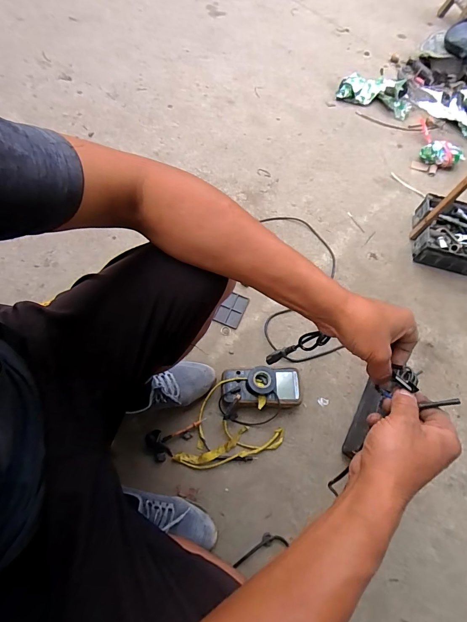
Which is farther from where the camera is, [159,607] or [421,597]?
[421,597]

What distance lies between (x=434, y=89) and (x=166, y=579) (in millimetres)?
1591

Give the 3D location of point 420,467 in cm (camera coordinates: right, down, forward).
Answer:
(15.9, 13.3, 28.2)

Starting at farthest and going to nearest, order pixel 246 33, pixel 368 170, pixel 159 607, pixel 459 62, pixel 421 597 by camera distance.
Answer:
pixel 246 33, pixel 459 62, pixel 368 170, pixel 421 597, pixel 159 607

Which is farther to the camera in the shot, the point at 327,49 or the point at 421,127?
the point at 327,49

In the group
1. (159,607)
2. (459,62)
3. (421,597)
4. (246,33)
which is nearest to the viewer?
(159,607)

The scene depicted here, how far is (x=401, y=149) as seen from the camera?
43.32 inches

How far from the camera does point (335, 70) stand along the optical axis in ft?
4.04

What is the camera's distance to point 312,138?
1.09 m

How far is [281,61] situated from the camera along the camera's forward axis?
1.25m

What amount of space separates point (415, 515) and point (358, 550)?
1.761 feet

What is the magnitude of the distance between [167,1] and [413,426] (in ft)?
6.02

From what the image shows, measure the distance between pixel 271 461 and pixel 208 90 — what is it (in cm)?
119.2

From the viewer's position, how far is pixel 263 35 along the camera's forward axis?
1335 mm

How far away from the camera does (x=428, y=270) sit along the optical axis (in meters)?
0.92

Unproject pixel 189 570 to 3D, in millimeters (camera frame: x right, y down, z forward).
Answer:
(-46, 276, 352)

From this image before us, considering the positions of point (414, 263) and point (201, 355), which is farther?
point (414, 263)

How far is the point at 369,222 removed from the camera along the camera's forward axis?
0.96 m

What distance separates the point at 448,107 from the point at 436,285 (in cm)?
73.7

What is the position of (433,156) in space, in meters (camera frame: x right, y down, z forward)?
(0.625, -0.485, 1.038)

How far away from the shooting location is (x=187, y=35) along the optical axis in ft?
4.28

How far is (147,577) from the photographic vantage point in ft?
1.11

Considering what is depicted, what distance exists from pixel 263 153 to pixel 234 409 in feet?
2.62
